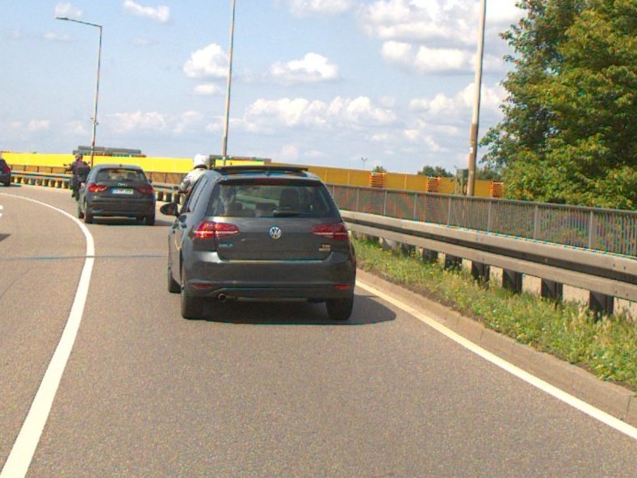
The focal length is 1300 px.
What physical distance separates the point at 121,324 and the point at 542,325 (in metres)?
3.98

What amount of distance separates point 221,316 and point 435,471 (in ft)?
22.2

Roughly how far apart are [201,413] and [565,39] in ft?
67.3

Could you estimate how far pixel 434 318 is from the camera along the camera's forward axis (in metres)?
13.4

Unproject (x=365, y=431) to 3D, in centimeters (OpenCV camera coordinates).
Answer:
(27, 106, 768)

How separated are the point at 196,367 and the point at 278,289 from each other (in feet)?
7.13

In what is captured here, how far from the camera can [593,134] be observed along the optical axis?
26.0 m

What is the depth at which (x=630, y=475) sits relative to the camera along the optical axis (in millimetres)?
6824

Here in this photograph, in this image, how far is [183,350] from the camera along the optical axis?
10.8m

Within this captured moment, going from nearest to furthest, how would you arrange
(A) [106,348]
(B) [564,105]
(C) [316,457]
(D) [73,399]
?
(C) [316,457]
(D) [73,399]
(A) [106,348]
(B) [564,105]

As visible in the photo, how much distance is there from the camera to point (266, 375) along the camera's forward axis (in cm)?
963

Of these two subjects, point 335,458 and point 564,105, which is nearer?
point 335,458

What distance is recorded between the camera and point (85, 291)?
15293 mm

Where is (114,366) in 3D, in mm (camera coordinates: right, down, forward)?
(-1538, 921, 9809)

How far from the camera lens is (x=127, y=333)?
11.7 metres

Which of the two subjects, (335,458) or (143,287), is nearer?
(335,458)

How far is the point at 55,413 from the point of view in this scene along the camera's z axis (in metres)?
7.96

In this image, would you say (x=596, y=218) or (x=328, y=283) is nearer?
(x=328, y=283)

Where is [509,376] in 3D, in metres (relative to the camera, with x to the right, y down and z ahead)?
(1.41, 0.97, 9.83)

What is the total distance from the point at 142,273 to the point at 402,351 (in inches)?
297

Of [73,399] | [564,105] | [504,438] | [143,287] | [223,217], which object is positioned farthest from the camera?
[564,105]

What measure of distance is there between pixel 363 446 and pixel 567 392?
2.37 m

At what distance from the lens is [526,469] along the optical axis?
22.2 feet
